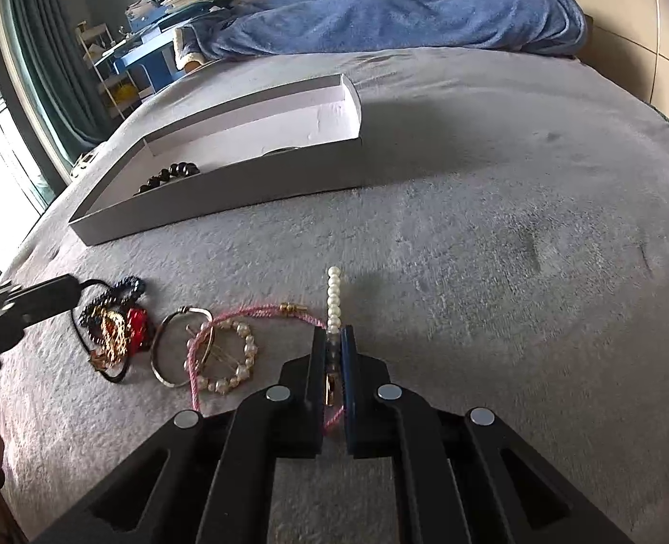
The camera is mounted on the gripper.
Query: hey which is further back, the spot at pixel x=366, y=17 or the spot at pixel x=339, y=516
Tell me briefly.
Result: The spot at pixel x=366, y=17 is deeper.
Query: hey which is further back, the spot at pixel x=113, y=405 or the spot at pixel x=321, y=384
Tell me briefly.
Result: The spot at pixel x=113, y=405 is deeper.
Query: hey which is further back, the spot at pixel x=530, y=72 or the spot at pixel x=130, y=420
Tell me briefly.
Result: The spot at pixel x=530, y=72 is deeper.
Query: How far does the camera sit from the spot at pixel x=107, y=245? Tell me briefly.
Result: The camera is 222 millimetres from the spot at pixel x=107, y=245.
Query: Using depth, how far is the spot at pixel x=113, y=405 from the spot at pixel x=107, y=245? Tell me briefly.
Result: 175 millimetres or so.
